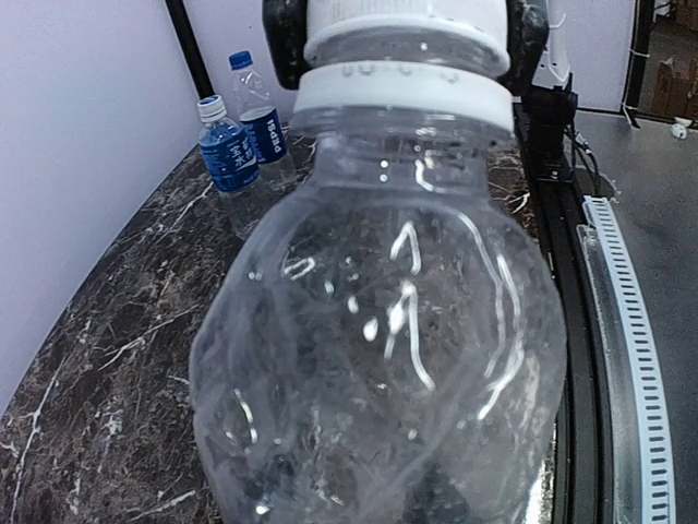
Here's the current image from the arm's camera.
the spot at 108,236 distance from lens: 63.0 cm
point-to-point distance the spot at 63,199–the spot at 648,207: 95.3 cm
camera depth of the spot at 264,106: 50.1 cm
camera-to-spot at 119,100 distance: 61.5 cm
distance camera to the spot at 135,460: 32.3 cm
